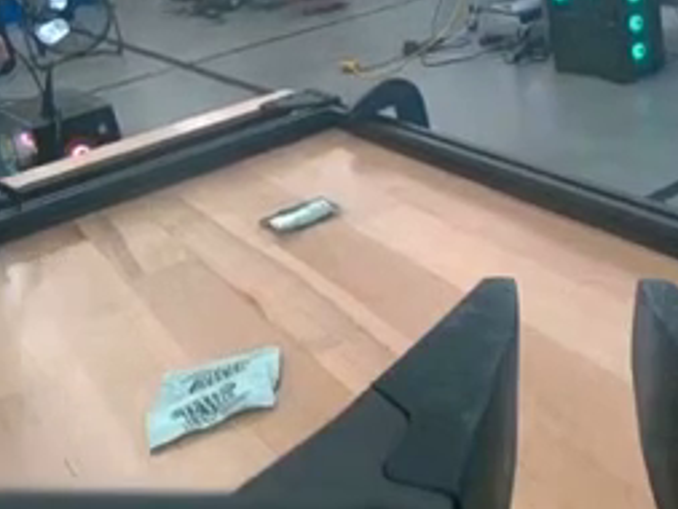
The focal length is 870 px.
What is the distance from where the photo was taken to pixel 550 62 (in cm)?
390.2

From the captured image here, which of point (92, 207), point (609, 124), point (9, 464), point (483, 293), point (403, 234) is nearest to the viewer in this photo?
point (483, 293)

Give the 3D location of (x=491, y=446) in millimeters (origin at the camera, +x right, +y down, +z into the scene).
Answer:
(13, 16, 76)

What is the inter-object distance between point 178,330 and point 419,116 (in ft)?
1.239

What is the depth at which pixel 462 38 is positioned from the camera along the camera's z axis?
4.296 meters

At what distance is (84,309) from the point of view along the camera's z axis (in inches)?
23.45

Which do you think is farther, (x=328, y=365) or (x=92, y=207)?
(x=92, y=207)

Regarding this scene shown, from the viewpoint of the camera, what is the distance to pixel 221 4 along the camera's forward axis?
486.5 cm

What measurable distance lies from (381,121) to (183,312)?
304mm

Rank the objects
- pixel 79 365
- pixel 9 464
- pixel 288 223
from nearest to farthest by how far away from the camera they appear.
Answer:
1. pixel 9 464
2. pixel 79 365
3. pixel 288 223

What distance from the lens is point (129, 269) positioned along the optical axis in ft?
2.095

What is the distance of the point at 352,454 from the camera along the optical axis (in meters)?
0.065

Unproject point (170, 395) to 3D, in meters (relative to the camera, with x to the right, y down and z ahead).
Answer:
(-0.084, 0.071, 0.475)

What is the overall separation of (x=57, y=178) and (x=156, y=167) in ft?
0.281

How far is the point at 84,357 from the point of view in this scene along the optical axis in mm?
538

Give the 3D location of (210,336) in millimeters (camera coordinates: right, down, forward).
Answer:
(-71, 46, 525)

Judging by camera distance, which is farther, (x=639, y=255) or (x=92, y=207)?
(x=92, y=207)

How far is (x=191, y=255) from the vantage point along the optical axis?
2.098 feet

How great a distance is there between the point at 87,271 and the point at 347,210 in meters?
0.187

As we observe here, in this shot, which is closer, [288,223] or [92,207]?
[288,223]

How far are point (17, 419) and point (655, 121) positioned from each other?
292.1 centimetres

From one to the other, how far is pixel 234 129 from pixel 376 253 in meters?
0.337

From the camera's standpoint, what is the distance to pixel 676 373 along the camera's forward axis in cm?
8.3
